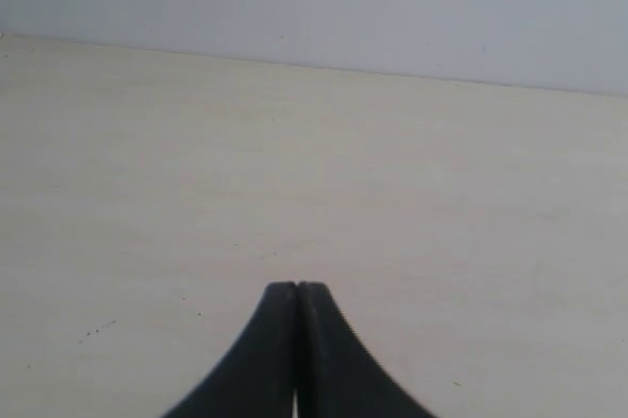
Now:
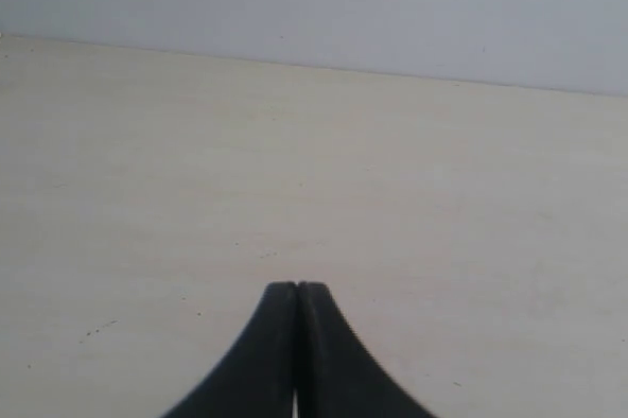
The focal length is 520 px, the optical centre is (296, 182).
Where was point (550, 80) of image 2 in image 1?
[550, 79]
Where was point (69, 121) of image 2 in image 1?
[69, 121]
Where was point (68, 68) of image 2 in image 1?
[68, 68]
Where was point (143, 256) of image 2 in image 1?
[143, 256]
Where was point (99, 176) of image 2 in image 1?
[99, 176]
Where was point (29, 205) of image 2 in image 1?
[28, 205]
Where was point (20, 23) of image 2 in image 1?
[20, 24]
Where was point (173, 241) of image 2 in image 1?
[173, 241]
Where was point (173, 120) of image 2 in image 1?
[173, 120]
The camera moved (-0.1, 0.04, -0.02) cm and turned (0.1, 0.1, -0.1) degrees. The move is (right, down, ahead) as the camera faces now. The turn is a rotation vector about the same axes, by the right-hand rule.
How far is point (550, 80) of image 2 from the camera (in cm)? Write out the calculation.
In image 1: (550, 79)
Lens distortion: small
Corrected for the turn = (550, 79) rotated by (-0.1, -0.1, 0.1) degrees = (549, 80)
Shift in x = 549 - 550 = -1 px, too small to triangulate
Depth ~ 67.5 cm
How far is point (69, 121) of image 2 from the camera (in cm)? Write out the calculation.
In image 1: (69, 121)
Lens distortion: small
Corrected for the turn = (69, 121) rotated by (-0.1, -0.1, 0.1) degrees = (68, 121)
Shift in x = 68 - 69 = -1 px, too small to triangulate
Depth ~ 50.3 cm
